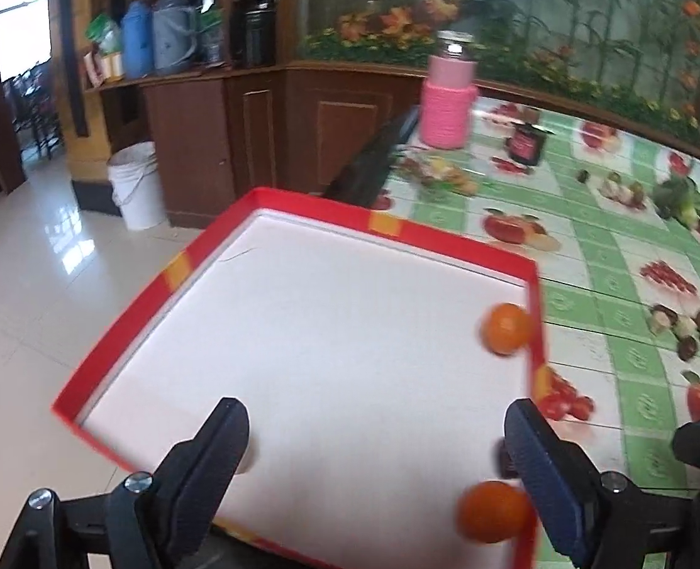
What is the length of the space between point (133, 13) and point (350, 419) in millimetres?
1747

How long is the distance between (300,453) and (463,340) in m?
0.136

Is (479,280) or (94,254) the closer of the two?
(479,280)

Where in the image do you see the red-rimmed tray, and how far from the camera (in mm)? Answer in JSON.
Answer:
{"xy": [531, 275], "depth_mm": 297}

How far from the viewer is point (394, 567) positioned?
14.8cm

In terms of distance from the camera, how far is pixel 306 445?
0.639 feet

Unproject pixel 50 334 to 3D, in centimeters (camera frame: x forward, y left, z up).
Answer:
(119.4, 119.7, -18.4)

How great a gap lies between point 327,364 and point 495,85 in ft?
4.331

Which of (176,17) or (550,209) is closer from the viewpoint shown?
(550,209)

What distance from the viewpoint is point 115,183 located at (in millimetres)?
1589

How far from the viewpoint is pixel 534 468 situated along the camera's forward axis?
0.082 metres

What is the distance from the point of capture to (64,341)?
1.174 metres

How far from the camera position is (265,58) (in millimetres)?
1269

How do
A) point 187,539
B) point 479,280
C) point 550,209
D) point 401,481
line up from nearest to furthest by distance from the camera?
point 187,539 → point 401,481 → point 479,280 → point 550,209

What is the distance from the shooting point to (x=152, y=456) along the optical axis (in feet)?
0.584

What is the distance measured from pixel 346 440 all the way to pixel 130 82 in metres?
1.705

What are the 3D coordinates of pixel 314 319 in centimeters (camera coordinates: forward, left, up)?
(26.5, 2.4, -2.4)

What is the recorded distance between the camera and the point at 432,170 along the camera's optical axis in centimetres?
41.4
